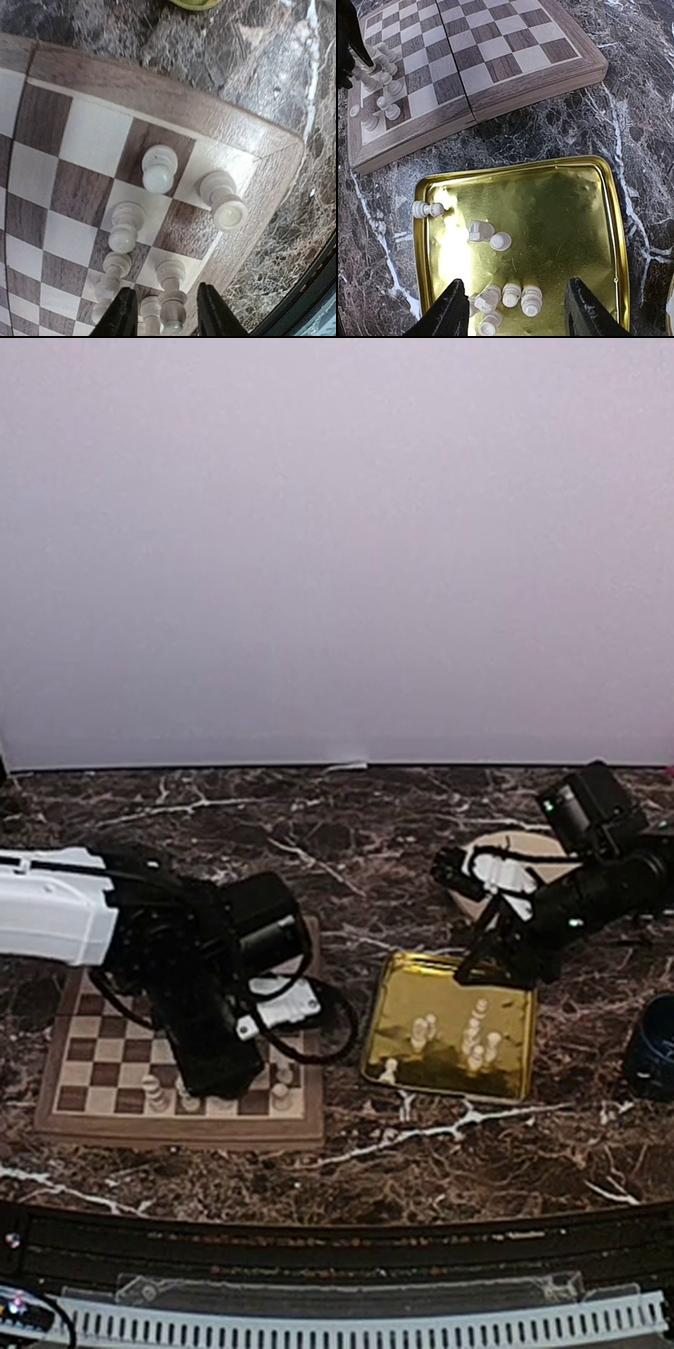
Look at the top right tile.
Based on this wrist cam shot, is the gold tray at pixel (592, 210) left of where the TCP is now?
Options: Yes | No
No
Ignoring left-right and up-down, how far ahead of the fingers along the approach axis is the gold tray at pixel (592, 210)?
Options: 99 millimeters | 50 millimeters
99 millimeters
